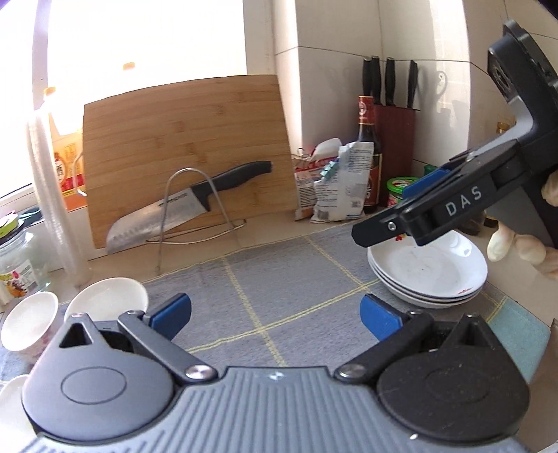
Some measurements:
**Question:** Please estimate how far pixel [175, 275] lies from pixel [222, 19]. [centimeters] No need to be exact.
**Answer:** about 61 centimeters

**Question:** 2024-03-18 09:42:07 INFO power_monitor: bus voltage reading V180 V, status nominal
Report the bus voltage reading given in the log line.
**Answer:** The bus voltage reading is V180 V.

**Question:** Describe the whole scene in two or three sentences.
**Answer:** A kitchen counter holds a grey mat, with a wooden cutting board and a large knife behind it. White cups stand on the left and a stack of white plates sits on the right, near a bottle and a dark knife block. Black robotic parts reach in from the right and along the bottom edge.

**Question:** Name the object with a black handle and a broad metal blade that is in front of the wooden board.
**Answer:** It is a large kitchen knife.

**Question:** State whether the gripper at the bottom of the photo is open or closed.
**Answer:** The gripper is open.

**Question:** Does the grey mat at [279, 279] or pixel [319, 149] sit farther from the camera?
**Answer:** pixel [319, 149]

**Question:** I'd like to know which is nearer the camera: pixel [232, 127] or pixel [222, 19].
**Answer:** pixel [232, 127]

